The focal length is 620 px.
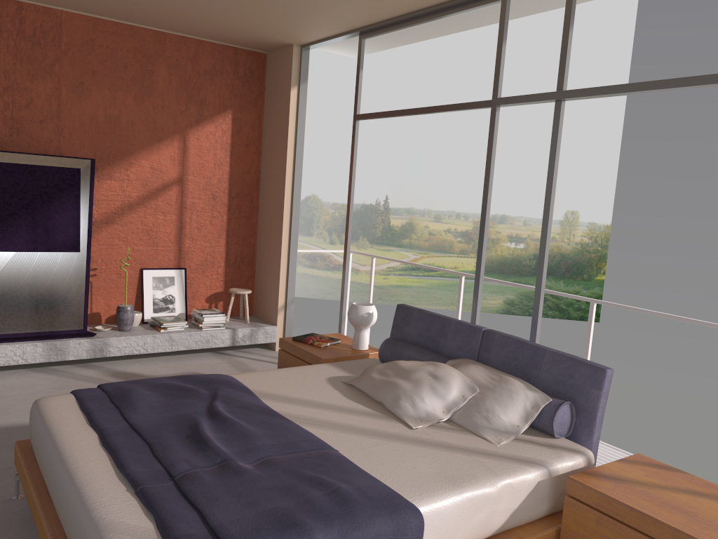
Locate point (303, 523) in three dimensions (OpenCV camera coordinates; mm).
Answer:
(-183, 846, 2070)

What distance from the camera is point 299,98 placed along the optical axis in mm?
6328

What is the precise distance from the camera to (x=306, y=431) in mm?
2940

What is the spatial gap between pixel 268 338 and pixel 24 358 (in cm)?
227

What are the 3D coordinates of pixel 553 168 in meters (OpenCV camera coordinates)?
(1.21, -0.63, 3.88)

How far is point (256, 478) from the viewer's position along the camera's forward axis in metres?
2.37

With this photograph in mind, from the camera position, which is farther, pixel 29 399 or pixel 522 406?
pixel 29 399

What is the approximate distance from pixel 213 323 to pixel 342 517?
14.1 feet

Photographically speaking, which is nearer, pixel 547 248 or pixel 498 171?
pixel 547 248

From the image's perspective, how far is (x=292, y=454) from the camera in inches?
104

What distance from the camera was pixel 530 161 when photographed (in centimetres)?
2262

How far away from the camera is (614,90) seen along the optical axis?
138 inches

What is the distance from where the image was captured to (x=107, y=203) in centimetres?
598

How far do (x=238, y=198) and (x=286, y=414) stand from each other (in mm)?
3982

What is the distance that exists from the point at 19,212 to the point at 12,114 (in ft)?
3.03

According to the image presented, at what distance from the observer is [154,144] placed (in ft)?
20.2

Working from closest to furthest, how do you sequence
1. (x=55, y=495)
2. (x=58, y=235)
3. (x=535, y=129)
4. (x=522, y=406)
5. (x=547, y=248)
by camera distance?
(x=55, y=495) → (x=522, y=406) → (x=547, y=248) → (x=58, y=235) → (x=535, y=129)

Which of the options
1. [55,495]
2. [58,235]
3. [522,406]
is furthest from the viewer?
[58,235]

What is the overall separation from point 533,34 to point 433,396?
21.7 meters

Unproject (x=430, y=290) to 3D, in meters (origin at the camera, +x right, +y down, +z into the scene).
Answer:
(2.71, 0.78, 23.43)

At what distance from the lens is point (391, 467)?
8.66 feet

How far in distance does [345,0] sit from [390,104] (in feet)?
60.8

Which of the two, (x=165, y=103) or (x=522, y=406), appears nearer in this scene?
(x=522, y=406)
